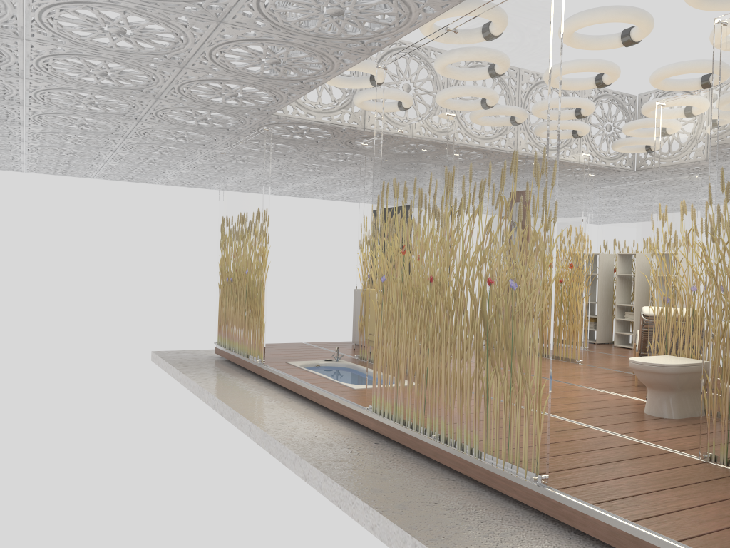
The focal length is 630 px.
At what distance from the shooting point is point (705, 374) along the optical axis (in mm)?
3713

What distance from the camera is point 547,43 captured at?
125 inches

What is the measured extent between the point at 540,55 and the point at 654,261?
293 centimetres

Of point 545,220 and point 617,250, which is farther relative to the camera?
point 617,250

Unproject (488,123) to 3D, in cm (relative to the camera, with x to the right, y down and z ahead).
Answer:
(70, -85, 357)

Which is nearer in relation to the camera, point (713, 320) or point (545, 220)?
point (545, 220)

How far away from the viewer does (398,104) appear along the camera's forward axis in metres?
4.45

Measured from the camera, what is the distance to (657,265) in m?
5.43

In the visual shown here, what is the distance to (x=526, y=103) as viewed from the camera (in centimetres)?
330

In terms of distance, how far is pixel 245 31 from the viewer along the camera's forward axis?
183 inches

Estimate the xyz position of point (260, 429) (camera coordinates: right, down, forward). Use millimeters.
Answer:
(-792, 1181, 4794)

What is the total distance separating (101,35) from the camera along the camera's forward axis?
4866mm

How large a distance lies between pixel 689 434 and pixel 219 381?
447 centimetres

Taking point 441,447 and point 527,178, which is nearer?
point 527,178

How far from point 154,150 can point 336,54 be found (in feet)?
17.6

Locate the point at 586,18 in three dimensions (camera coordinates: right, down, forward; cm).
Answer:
(169, -195, 482)

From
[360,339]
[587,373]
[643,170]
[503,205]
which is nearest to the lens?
[503,205]

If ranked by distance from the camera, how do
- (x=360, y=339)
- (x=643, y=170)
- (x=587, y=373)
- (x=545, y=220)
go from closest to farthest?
(x=545, y=220) → (x=587, y=373) → (x=360, y=339) → (x=643, y=170)

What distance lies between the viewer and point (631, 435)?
4.28m

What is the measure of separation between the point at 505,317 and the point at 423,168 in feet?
4.08

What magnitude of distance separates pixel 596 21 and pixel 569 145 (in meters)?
4.87

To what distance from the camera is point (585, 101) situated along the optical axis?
7.18 metres

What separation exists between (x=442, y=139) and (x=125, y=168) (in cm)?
907
